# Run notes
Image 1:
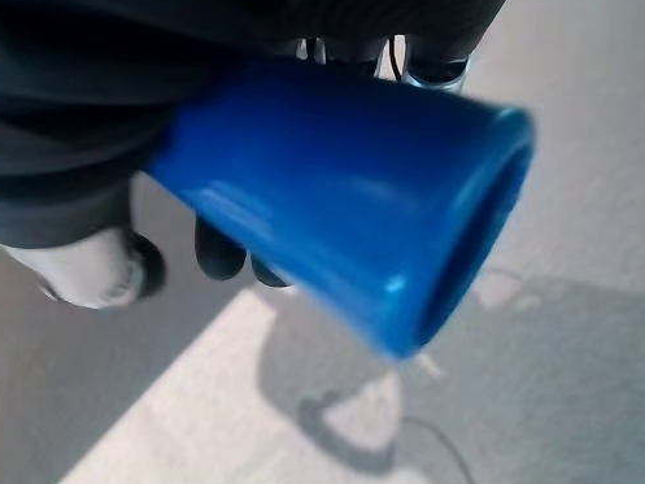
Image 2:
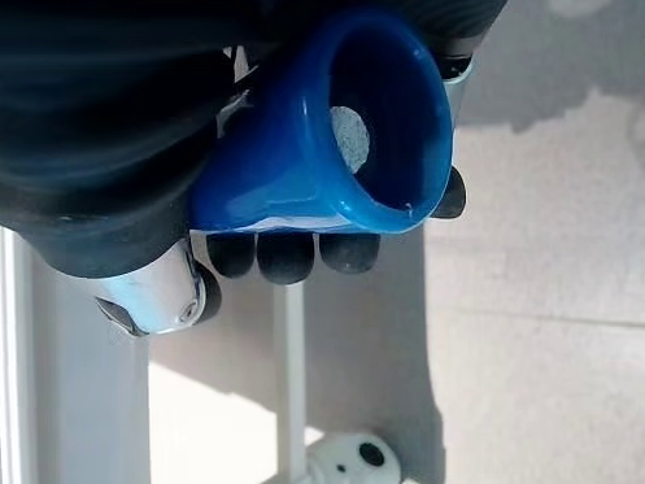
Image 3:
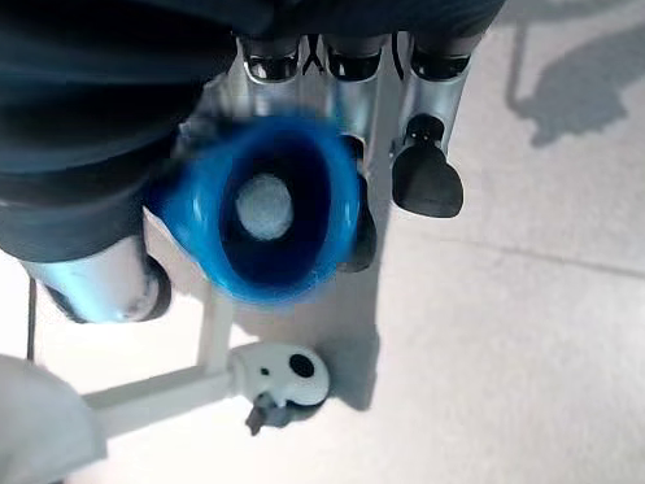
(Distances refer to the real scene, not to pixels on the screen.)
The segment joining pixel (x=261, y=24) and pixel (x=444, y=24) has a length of 0.051 meters.
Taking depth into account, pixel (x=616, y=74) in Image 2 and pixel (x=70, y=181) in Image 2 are 0.597 meters apart.
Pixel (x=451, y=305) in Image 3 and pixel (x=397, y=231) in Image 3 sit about 0.116 meters from each other.
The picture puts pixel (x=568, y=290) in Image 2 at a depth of 0.527 meters.
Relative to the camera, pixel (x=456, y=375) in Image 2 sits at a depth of 0.615 meters.
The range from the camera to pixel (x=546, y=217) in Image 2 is 0.541 meters.
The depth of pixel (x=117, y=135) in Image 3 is 0.060 meters.
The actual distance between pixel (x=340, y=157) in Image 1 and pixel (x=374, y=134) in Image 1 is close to 0.008 meters.
